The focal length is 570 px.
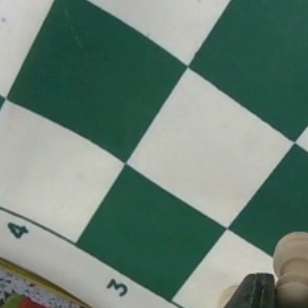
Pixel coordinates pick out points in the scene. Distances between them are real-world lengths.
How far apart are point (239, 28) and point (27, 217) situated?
93mm

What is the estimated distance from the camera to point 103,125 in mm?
180

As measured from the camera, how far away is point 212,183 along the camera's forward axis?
17.8 cm

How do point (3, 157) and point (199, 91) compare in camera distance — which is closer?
point (199, 91)

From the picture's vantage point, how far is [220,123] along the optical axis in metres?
0.169

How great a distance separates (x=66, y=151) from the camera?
0.612ft

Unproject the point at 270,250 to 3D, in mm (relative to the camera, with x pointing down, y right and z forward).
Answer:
(31, 37, 183)

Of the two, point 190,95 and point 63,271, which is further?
point 63,271

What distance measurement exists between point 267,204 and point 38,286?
0.085m

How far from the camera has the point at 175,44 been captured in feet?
0.537

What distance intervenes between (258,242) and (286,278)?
1.83 inches

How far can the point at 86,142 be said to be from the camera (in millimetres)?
183

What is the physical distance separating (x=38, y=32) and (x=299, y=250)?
0.092 m

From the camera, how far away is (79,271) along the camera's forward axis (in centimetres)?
20.4

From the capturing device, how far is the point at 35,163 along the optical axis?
19.1 cm

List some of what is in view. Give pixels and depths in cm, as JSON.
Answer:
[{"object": "pale pawn", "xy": [298, 254], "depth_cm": 15.0}]

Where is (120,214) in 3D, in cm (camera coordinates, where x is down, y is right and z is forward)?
(2.0, -1.0, 19.1)
